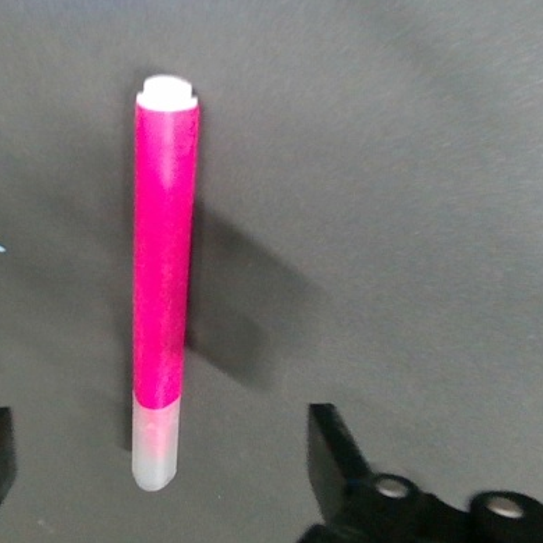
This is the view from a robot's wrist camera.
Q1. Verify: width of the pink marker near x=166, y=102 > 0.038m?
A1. no

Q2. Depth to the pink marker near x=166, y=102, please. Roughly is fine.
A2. 0.14m

